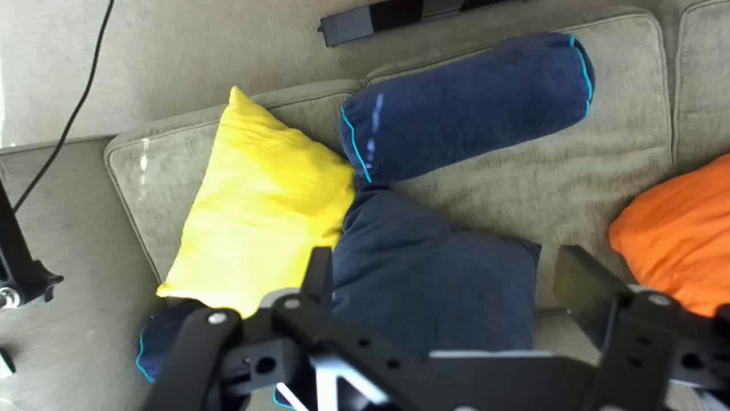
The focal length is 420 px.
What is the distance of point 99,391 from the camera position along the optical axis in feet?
2.85

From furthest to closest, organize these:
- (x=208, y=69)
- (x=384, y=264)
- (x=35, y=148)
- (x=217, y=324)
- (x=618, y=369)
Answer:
(x=208, y=69) → (x=35, y=148) → (x=384, y=264) → (x=217, y=324) → (x=618, y=369)

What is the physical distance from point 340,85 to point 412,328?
1.669 ft

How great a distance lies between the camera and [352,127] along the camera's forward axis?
2.310ft

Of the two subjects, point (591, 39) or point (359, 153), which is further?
point (591, 39)

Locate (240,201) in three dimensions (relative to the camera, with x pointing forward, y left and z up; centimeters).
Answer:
(74.9, 22.6, 1.2)

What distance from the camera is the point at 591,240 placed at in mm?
847

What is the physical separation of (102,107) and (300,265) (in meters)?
1.04

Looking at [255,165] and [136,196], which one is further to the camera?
[136,196]

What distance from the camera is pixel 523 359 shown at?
9.7 centimetres

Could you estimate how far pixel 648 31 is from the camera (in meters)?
0.75

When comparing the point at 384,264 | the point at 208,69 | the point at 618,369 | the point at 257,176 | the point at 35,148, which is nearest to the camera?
the point at 618,369

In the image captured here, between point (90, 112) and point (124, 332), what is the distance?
81.5 centimetres

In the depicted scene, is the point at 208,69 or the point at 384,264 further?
the point at 208,69

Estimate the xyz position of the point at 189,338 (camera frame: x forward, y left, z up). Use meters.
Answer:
(0.100, 0.042, -0.031)

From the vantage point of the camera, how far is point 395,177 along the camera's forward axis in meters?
0.75

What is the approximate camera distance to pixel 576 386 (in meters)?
0.09

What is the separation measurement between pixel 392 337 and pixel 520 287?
0.26 m

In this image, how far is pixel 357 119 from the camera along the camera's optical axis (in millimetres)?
702

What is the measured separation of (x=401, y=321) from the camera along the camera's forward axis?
644mm

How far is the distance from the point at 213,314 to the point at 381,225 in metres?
0.61

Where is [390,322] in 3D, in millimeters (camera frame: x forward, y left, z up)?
(643, -36, -175)

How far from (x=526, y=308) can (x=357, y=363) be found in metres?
0.70
